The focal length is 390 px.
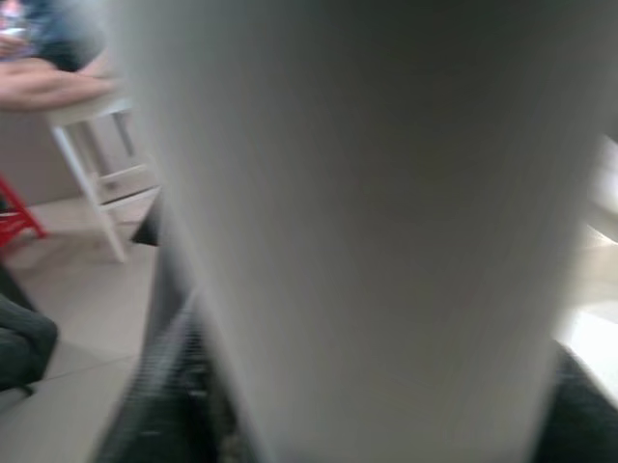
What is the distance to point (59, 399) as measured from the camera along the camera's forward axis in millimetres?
802

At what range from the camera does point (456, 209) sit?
0.05m

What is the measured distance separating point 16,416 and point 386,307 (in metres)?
1.03

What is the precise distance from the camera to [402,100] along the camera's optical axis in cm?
4.6

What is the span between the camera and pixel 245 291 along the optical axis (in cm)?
6.1

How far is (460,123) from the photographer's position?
0.153ft

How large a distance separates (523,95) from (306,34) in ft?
0.09

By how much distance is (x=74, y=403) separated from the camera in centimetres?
79.2

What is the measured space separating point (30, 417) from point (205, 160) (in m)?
1.00

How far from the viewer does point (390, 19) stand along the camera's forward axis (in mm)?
44

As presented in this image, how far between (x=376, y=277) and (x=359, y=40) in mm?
30

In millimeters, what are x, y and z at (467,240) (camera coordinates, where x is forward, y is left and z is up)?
(51, -20, -1)

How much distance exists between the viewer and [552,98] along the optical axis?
1.84 inches

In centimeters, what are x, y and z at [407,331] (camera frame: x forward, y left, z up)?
(5.6, -1.3, -1.4)

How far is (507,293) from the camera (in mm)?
55

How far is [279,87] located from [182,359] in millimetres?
47

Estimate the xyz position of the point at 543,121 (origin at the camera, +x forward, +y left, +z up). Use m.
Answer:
(0.047, -0.028, 0.013)

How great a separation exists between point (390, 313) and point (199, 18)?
0.05 meters
